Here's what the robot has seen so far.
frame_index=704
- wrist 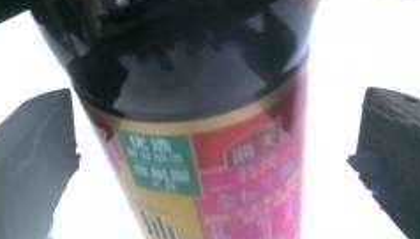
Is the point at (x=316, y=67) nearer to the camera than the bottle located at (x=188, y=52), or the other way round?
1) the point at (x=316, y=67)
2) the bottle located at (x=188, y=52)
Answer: 2
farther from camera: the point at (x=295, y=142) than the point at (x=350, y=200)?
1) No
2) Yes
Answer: 1
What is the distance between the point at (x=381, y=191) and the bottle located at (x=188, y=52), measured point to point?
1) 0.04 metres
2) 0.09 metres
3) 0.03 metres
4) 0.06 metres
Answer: 4
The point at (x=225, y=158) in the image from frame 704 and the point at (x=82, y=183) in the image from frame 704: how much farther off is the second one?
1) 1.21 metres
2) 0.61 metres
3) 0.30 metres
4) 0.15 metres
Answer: 4
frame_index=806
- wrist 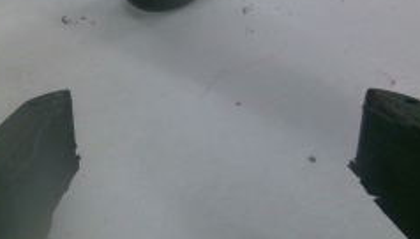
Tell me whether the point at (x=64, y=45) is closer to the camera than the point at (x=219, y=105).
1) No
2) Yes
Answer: 1
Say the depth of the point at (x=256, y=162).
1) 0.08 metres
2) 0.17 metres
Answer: 2
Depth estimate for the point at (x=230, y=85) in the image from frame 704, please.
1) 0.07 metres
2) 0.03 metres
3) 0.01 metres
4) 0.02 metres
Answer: 1
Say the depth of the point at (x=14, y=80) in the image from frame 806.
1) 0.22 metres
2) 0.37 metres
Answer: 1
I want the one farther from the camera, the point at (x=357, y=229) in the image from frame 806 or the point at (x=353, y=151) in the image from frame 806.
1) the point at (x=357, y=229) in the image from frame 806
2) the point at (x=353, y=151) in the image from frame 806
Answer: 2
